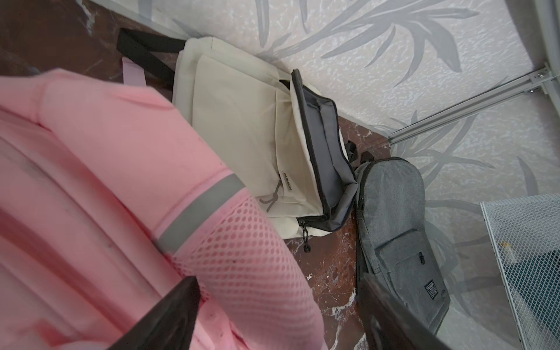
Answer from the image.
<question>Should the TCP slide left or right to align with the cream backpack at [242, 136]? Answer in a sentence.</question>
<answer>Horizontally, the cream backpack at [242, 136] is offset from the gripper to the left.</answer>
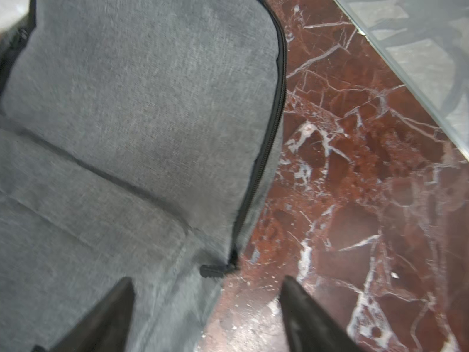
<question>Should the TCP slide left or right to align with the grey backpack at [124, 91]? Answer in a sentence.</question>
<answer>Horizontally, the grey backpack at [124, 91] is offset from the gripper to the left.</answer>
